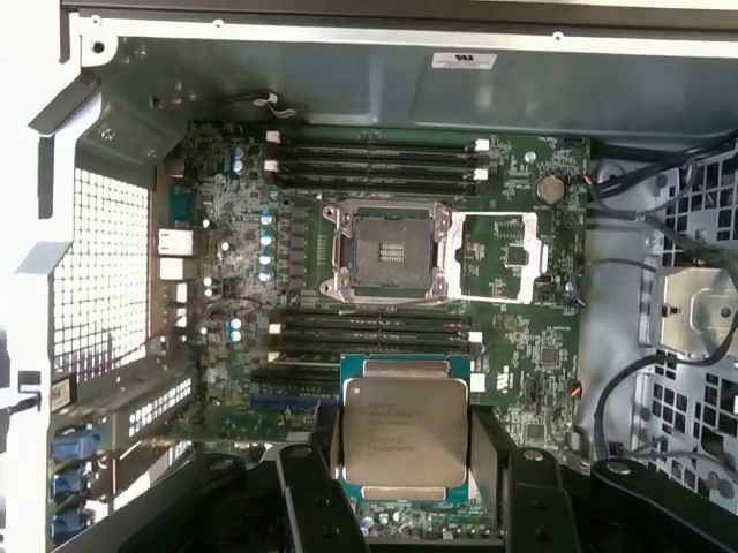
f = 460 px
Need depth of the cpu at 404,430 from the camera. Around 6.2 inches.
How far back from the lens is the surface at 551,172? I'd say 13.0 inches.
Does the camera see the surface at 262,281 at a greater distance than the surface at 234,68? yep
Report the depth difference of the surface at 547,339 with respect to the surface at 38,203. The surface at 547,339 sits 5.5 inches further back.
